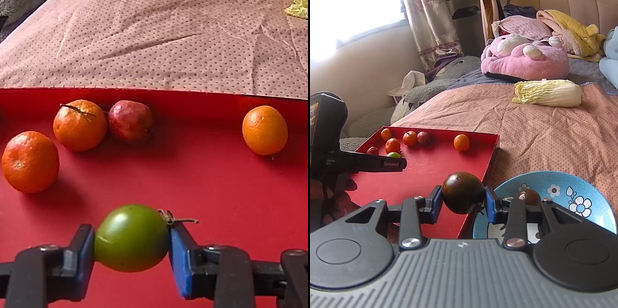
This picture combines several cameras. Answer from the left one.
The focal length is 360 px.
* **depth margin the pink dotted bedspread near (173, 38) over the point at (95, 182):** 12 centimeters
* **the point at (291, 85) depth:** 32 centimeters
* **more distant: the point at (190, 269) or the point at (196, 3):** the point at (196, 3)
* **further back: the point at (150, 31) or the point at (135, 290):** the point at (150, 31)
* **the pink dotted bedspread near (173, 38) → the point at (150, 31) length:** 3 centimeters
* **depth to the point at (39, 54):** 36 centimeters
